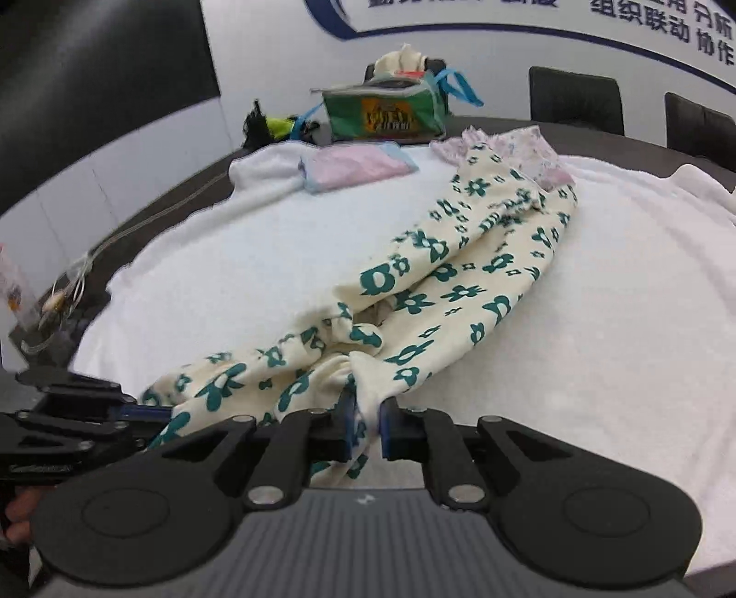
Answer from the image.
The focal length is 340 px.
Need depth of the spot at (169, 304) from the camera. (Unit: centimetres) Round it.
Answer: 35cm.
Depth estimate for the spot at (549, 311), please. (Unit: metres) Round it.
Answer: 0.26m.
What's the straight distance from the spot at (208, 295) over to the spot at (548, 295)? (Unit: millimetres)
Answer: 345mm.
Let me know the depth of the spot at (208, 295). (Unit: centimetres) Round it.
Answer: 35cm.
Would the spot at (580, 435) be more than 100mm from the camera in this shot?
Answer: Yes.
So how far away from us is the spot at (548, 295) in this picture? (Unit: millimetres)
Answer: 278mm.
